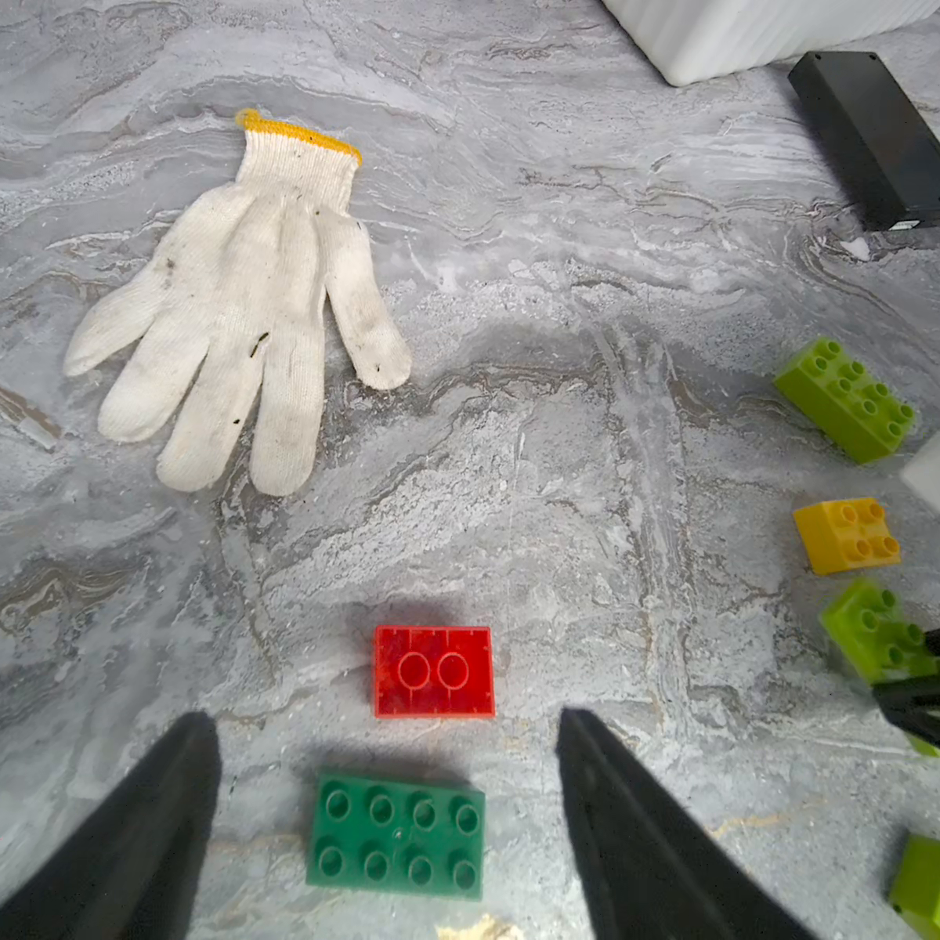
Q: Is the closest approach of the TCP's axis to the white glove located at 264,243 within 4.2 centimeters?
A: No
Q: Is the lime green brick located at 844,399 right of the gripper or left of it?
A: Right
Q: To aim at the glossy dark green studded brick located at 399,836, where should the TCP go, across and up or down? (Unit: centimetres)
A: Right: 0.3 centimeters, down: 11.8 centimeters
Q: What forward distance along the gripper's axis separates the fingertips from the glossy dark green studded brick located at 399,836? (Unit: centimetres)
A: 4.9 centimeters
Q: What forward distance along the gripper's axis separates the fingertips from the white glove located at 264,243? (Unit: centimetres)
A: 23.8 centimeters
Q: What is the forward (approach-axis) distance from the jaw tips to the lime green brick located at 844,399? (Unit: centimetres)
A: 20.3 centimeters
